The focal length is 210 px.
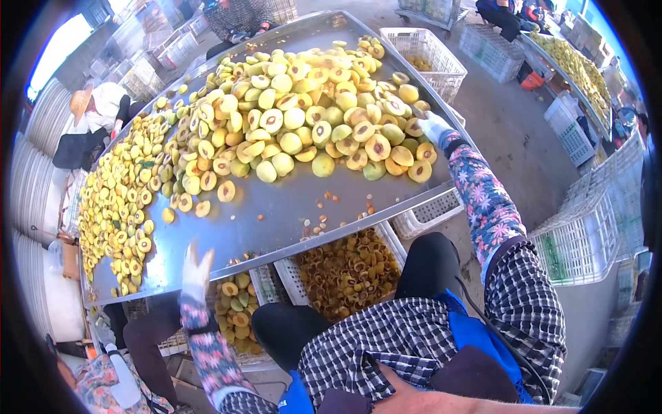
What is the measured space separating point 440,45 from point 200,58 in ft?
5.642

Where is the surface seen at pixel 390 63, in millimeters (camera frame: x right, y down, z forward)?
(215, -520, 678)

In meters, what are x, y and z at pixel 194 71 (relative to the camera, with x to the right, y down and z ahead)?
(-0.785, -0.716, 0.839)

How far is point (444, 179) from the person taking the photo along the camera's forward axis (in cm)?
57.6

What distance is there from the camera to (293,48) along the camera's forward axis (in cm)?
75.5

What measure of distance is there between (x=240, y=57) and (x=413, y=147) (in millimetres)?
921

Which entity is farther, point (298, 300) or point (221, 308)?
point (221, 308)

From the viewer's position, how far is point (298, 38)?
2.575 ft

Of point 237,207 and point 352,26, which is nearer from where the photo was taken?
point 237,207

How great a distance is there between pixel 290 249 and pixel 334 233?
10.2 cm

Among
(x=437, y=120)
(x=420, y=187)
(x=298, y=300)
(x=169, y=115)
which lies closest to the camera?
(x=437, y=120)

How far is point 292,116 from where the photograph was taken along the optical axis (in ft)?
1.705

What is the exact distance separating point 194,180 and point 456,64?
4.077 ft

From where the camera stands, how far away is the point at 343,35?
2.466 feet

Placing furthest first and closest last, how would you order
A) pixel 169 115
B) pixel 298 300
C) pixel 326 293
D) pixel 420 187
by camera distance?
pixel 169 115
pixel 326 293
pixel 298 300
pixel 420 187

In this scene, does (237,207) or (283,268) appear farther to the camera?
(283,268)

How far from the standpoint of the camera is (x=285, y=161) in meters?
0.532

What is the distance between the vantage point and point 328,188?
53.4 cm

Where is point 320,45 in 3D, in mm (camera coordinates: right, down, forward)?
(-62, -663, 742)

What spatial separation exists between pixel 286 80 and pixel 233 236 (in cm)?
44.3

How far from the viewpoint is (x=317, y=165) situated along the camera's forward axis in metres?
0.526

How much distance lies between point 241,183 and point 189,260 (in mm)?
279

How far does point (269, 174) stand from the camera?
0.520m
